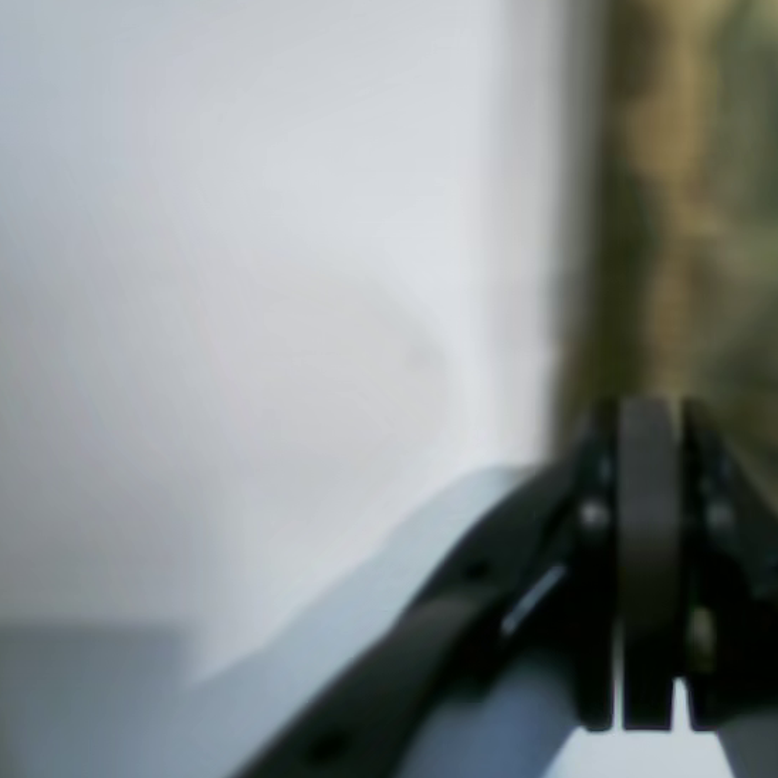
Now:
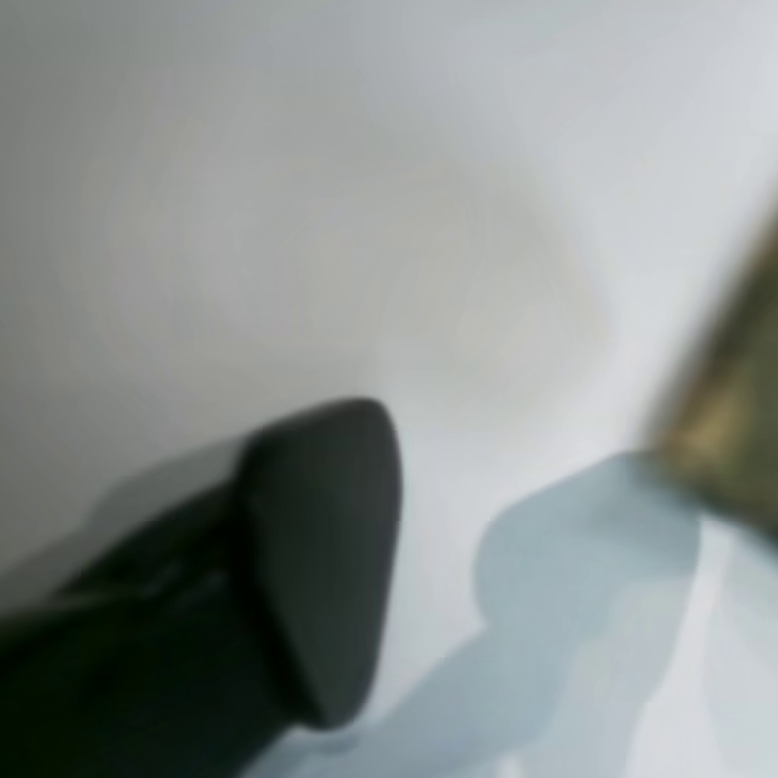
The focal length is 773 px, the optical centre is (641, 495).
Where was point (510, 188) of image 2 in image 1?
[140, 397]
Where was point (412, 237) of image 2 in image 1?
[55, 486]
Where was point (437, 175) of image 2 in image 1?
[61, 415]
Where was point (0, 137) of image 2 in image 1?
out of view
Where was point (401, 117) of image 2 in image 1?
[8, 372]
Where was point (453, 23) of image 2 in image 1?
[32, 254]
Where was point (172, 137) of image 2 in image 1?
out of view
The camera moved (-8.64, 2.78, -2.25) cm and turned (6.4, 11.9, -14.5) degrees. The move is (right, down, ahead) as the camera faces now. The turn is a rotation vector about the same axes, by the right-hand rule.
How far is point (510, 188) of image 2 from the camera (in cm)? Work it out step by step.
Match in image 1: (140, 397)
Lens distortion: small
Without the rotation = (140, 397) rotated by (-6.4, -11.9, 14.5) degrees = (-74, 311)
Parallax in x = -74 − 510 = -584 px
Pixels from centre = -74 − 641 = -715 px
Depth = (focal length × move right − pixels from centre × move ahead) / parallax = (773 × (-8.64) − (-715) × (-2.25)) / (-584) = (-6678.72 − 1608.75) / (-584) = -8287.47 / (-584) = 14.2 cm
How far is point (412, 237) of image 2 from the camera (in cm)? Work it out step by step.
Match in image 1: (55, 486)
Lens distortion: small
Without the rotation = (55, 486) rotated by (-6.4, -11.9, 14.5) degrees = (-227, 379)
Parallax in x = -227 − 412 = -639 px
Pixels from centre = -227 − 641 = -868 px
Depth = (focal length × move right − pixels from centre × move ahead) / parallax = (773 × (-8.64) − (-868) × (-2.25)) / (-639) = (-6678.72 − 1953) / (-639) = -8631.72 / (-639) = 13.5 cm
